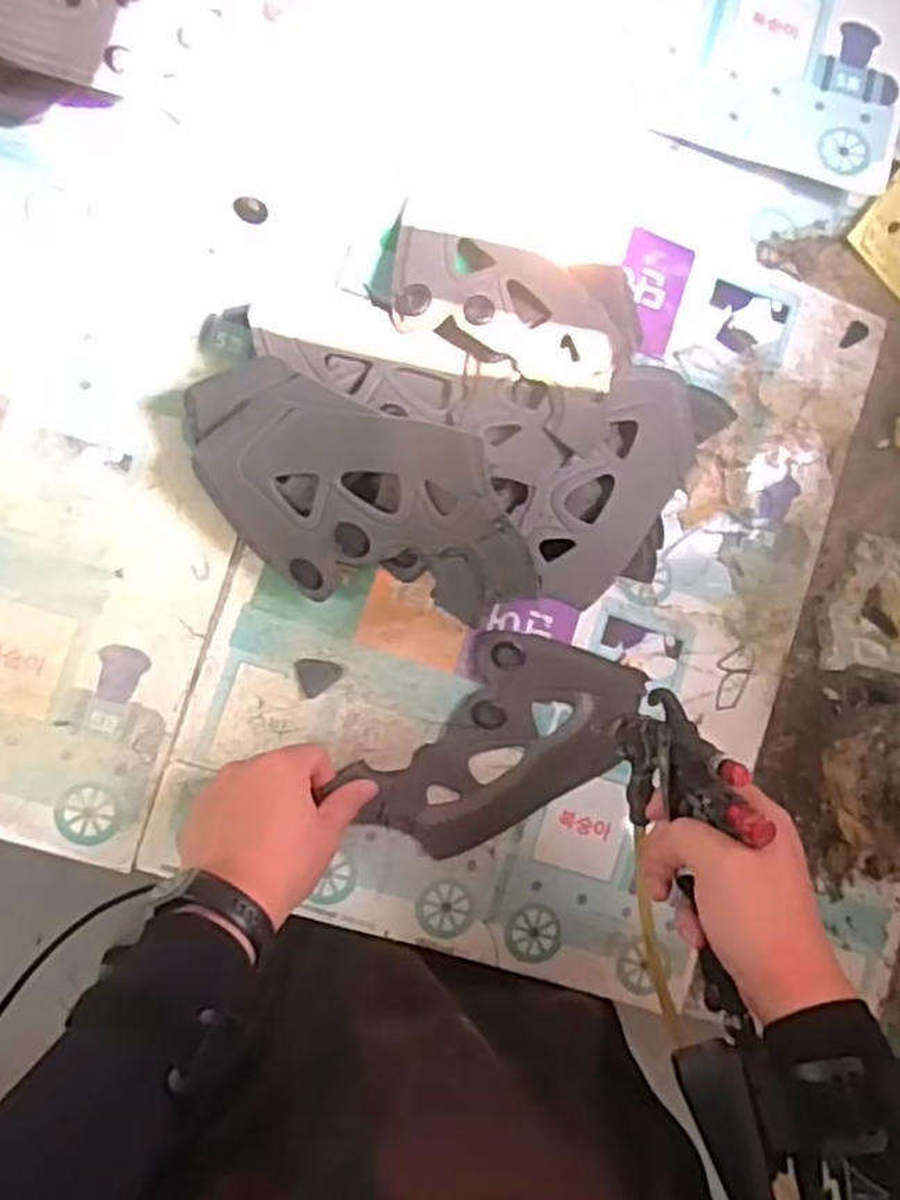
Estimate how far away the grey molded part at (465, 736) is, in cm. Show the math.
Edges: (423, 852), (616, 663)
Physical span: about 18.4 cm
Apparent span = sqrt((616 - 423)^2 + (852 - 663)^2) = 270 px
Focal length: about 840 px
Depth = focal length * physical span / apparent span = 840 * 18.4 / 270 = 57.2 cm
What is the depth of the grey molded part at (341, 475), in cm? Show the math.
Edges: (188, 437), (537, 573)
Physical span: about 22.6 cm
Apparent span = sqrt((537 - 188)^2 + (573 - 437)^2) = 375 px
Depth = focal length * physical span / apparent span = 840 * 22.6 / 375 = 50.6 cm
